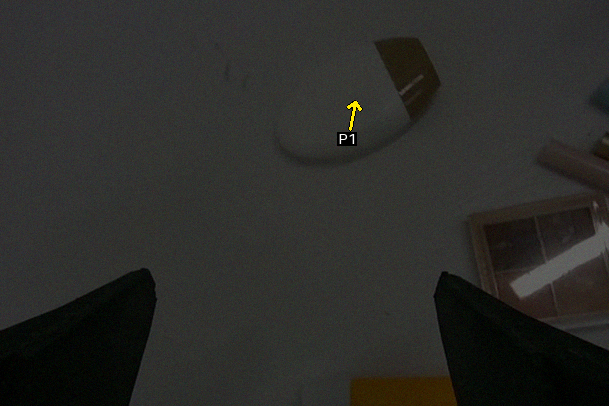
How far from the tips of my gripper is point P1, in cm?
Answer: about 16.1 centimetres
